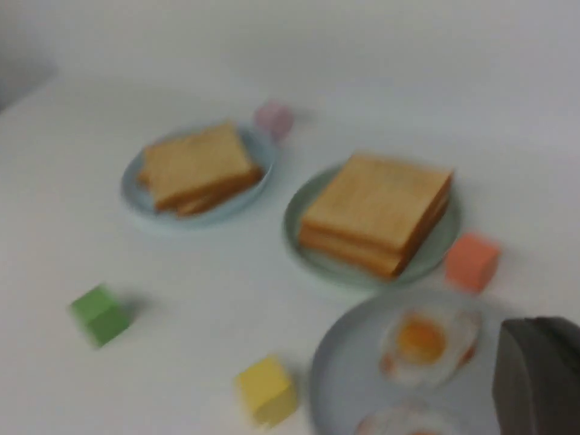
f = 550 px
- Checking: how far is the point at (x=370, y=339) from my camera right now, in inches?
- About 18.4 in
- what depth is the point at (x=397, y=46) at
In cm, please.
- About 61.9 cm
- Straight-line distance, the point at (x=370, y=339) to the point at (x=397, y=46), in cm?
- About 34.0 cm
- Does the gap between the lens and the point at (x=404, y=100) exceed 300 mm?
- Yes
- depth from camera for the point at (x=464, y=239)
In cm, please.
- About 49.2 cm
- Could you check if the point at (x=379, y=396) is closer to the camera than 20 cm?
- No
